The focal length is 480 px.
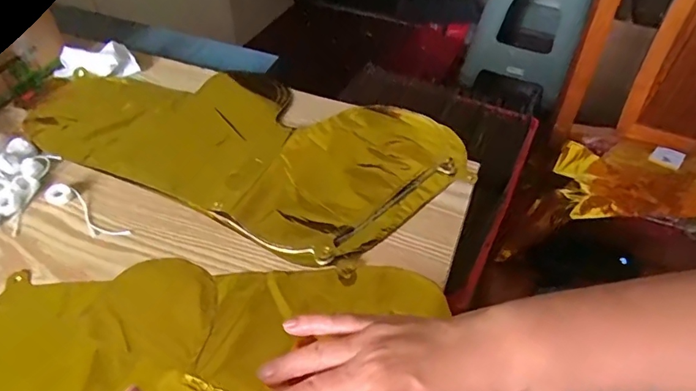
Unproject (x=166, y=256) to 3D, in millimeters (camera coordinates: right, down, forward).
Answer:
(-149, 50, 390)

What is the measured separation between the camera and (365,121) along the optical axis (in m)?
0.501

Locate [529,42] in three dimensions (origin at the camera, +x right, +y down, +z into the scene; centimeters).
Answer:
(69.7, -58.7, 186.1)

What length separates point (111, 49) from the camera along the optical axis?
0.548 metres

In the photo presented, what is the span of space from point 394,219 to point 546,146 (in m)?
0.629

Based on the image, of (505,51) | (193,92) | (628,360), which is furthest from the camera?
(505,51)

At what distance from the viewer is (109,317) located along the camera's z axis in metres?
0.350

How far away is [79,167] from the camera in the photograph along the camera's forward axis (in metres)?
0.451

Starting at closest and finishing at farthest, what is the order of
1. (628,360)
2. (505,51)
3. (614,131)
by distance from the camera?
1. (628,360)
2. (614,131)
3. (505,51)

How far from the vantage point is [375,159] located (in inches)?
18.06

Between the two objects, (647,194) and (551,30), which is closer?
(647,194)

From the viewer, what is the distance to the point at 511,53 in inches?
75.53

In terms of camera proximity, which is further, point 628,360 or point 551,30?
point 551,30

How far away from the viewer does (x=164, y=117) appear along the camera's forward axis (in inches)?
20.18

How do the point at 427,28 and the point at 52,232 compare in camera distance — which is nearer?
the point at 52,232

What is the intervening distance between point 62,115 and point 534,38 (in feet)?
5.727

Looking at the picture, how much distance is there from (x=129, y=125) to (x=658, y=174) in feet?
2.761

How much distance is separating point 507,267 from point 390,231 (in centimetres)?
48.3

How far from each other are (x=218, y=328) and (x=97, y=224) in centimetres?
15.6

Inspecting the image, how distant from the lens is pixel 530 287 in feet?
2.654

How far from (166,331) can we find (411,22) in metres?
1.938

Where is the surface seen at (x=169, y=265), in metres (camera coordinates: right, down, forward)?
(-0.144, 0.057, 0.384)

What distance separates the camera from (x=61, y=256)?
1.273 feet
